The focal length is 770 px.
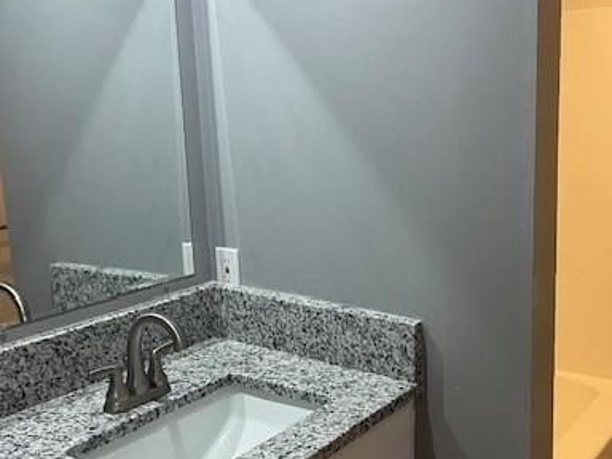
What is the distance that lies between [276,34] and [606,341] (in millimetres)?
1923

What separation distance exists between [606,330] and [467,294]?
160 centimetres

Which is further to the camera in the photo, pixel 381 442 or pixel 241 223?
pixel 241 223

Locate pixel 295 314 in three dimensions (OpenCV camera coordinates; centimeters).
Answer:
(-2, 21, 185)

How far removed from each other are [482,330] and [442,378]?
0.16 meters

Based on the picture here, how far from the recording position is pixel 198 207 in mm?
2010

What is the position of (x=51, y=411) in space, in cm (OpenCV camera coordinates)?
(-51, 37, 162)

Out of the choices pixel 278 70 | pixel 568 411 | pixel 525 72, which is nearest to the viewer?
pixel 525 72

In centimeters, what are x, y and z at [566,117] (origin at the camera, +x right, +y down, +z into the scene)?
(100, -43, 287)

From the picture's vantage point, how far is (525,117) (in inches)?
57.4

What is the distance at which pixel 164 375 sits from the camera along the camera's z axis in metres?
1.69

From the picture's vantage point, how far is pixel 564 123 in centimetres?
290

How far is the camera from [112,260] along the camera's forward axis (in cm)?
188

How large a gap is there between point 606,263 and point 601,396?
0.51 meters

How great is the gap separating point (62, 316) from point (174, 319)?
276 mm

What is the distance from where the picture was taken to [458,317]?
1.62 m

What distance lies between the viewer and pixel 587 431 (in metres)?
2.55

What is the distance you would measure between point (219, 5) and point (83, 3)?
1.00 feet

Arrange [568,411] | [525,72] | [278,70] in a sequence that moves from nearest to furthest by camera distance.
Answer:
[525,72]
[278,70]
[568,411]

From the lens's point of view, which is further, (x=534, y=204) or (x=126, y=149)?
(x=126, y=149)

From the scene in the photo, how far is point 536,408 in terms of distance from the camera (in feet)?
5.25

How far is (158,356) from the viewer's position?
5.47ft

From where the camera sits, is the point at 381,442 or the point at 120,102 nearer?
the point at 381,442
